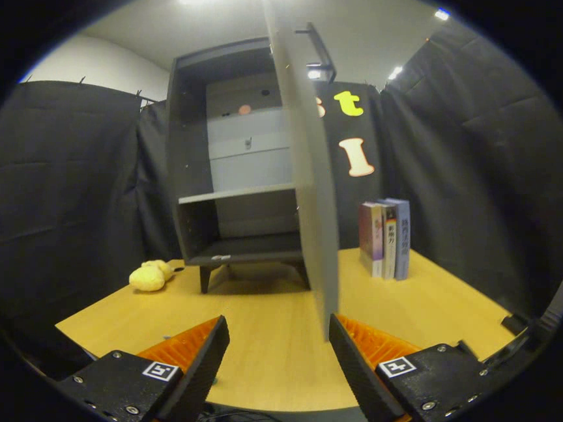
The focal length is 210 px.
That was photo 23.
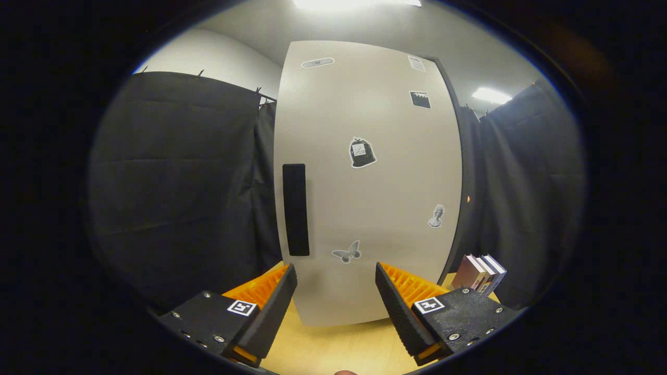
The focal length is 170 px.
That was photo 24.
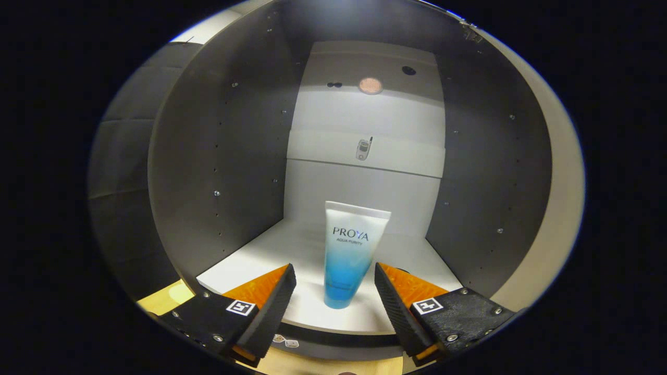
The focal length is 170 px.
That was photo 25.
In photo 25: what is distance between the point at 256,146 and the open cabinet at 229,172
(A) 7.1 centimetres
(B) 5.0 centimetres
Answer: (A) 7.1 centimetres
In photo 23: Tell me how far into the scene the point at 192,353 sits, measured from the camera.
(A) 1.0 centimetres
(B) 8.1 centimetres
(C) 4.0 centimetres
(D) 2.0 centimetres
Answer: (B) 8.1 centimetres
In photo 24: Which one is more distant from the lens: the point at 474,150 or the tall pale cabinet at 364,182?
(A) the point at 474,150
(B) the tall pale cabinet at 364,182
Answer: (A) the point at 474,150
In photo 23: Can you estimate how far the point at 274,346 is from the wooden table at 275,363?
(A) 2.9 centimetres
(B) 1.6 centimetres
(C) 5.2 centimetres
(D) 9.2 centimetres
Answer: (C) 5.2 centimetres
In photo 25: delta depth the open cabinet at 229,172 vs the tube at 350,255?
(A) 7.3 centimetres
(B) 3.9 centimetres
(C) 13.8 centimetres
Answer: (A) 7.3 centimetres
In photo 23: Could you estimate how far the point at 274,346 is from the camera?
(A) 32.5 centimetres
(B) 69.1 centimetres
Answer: (A) 32.5 centimetres
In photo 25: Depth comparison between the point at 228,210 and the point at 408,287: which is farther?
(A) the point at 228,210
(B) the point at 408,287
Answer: (A) the point at 228,210
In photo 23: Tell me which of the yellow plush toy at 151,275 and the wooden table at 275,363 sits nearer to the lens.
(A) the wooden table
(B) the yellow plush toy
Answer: (A) the wooden table
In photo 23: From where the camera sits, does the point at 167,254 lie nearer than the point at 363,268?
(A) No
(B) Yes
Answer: (A) No
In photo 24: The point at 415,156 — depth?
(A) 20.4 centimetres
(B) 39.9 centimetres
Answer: (A) 20.4 centimetres
